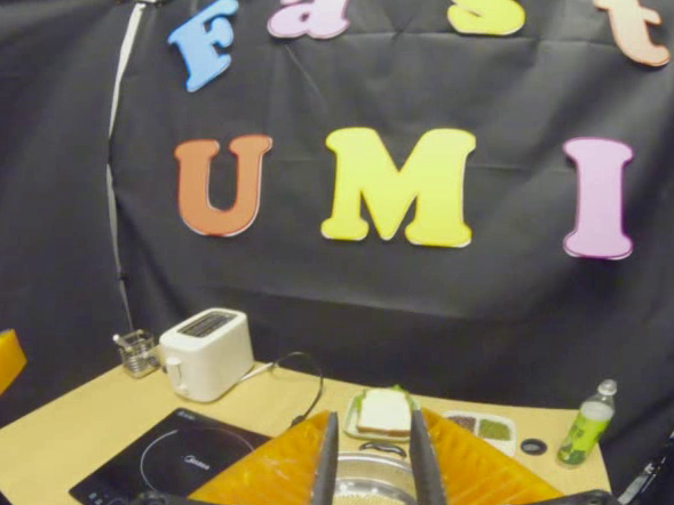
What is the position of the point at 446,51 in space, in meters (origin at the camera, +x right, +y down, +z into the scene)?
(0.239, -0.531, 0.708)

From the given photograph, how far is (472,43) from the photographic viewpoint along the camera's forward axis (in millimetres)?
682

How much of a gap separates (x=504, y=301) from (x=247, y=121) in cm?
78.8

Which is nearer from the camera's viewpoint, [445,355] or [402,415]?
[402,415]

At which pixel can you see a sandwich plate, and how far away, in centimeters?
(383, 413), 63.1 centimeters

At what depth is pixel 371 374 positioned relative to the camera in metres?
0.896

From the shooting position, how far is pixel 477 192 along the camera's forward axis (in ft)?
2.452

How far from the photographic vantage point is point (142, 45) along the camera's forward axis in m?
0.909

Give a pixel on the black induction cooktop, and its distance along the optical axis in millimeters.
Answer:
(167, 459), 438 millimeters

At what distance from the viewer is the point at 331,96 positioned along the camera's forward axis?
31.77 inches

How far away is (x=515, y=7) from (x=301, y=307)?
3.348 feet

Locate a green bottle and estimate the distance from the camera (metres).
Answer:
[585, 425], 0.417 metres

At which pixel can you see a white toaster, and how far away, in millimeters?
(207, 353), 693 millimeters

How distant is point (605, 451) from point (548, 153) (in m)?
0.940

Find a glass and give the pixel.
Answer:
(135,353)

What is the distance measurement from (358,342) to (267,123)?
0.650 metres

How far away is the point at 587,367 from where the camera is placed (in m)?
0.697

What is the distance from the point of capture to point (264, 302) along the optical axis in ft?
3.091

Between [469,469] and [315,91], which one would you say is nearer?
[469,469]

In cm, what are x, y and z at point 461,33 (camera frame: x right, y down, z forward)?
(27.5, -59.2, 68.9)

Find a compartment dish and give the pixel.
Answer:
[483, 427]

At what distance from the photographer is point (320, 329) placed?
0.908m

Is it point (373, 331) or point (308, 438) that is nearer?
point (308, 438)
